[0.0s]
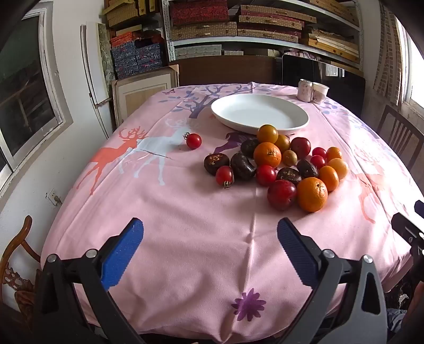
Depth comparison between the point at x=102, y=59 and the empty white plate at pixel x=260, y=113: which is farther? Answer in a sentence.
From the camera's viewpoint, the farther of the point at x=102, y=59 and the empty white plate at pixel x=260, y=113 is the point at x=102, y=59.

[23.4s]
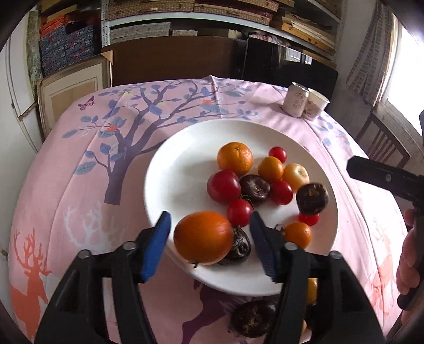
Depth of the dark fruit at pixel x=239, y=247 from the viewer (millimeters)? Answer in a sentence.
The distance between the lens and the dark fruit at pixel x=239, y=247 is 136 millimetres.

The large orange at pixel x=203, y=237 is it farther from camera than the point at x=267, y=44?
no

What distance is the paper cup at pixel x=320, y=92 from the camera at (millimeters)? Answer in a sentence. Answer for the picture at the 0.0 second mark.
The distance from the camera to the paper cup at pixel x=320, y=92 comes out to 482 millimetres.

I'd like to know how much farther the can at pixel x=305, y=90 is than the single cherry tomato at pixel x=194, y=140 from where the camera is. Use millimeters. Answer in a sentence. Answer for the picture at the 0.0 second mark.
The extra depth of the can at pixel x=305, y=90 over the single cherry tomato at pixel x=194, y=140 is 202 millimetres.

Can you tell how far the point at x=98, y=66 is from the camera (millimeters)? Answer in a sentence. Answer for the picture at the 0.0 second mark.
The point at x=98, y=66 lies at roughly 956 millimetres from the camera.

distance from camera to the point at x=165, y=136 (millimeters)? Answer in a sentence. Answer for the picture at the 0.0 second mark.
The point at x=165, y=136 appears at a camera distance of 358 millimetres.

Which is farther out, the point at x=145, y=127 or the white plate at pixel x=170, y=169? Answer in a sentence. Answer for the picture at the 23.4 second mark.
In terms of distance to the camera, between the point at x=145, y=127 and the white plate at pixel x=170, y=169 the larger belongs to the point at x=145, y=127.

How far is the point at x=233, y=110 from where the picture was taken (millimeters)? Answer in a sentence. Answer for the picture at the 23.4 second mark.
The point at x=233, y=110 lies at roughly 361 millimetres from the camera.

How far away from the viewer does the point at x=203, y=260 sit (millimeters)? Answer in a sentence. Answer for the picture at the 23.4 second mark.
The distance between the lens and the point at x=203, y=260 is 102 millimetres.

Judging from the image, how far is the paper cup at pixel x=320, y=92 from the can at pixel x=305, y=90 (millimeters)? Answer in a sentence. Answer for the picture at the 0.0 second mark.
The actual distance between the paper cup at pixel x=320, y=92 and the can at pixel x=305, y=90 is close to 68 millimetres.

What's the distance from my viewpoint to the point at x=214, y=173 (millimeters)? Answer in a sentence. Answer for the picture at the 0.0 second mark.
From the lens, the point at x=214, y=173 is about 254 millimetres away.

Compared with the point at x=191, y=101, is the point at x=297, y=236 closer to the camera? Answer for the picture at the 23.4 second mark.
yes

